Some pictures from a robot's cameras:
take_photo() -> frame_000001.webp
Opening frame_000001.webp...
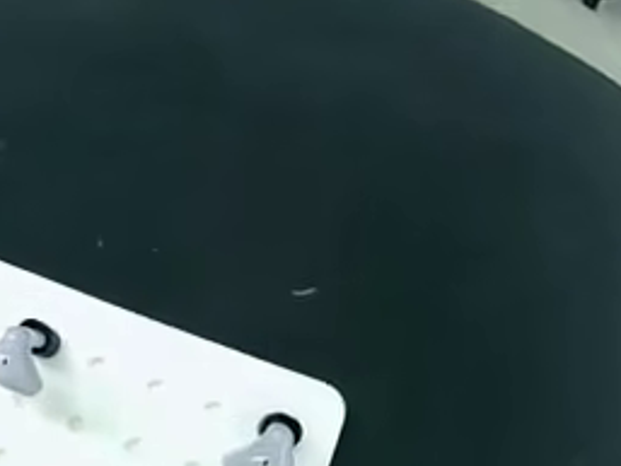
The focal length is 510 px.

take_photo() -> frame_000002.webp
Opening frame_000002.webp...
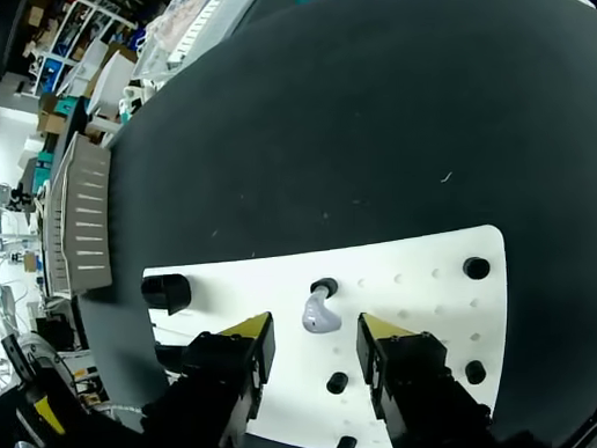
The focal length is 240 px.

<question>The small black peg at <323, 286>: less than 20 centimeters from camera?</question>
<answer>Yes</answer>
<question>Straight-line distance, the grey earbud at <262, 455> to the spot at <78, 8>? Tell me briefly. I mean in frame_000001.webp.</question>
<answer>It's about 21.1 centimeters.</answer>
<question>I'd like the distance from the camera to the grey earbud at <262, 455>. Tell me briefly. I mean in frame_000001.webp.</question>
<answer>Maybe 11.7 centimeters.</answer>
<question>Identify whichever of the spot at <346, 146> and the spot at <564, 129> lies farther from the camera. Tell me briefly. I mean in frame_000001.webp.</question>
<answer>That's the spot at <564, 129>.</answer>
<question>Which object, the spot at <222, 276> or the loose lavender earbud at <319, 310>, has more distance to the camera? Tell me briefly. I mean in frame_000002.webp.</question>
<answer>Farther: the spot at <222, 276></answer>
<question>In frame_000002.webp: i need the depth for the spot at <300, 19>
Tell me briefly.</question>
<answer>Looks like 16.2 centimeters.</answer>
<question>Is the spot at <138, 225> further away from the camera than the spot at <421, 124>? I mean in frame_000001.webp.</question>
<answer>No</answer>
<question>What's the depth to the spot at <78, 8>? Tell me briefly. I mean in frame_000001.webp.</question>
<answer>I'd say 20.8 centimeters.</answer>
